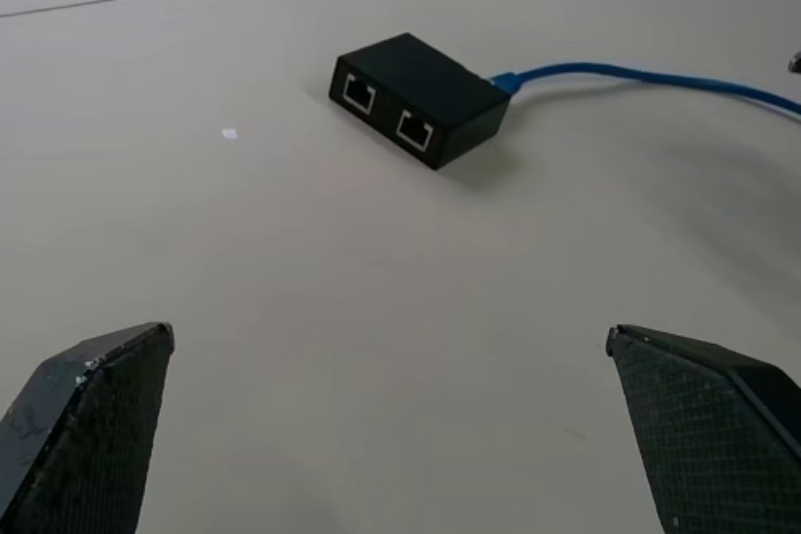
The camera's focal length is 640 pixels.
For a two-finger grasp, how wide is the small black box near (398, 84)? No need to be exact.
approx. 6 cm
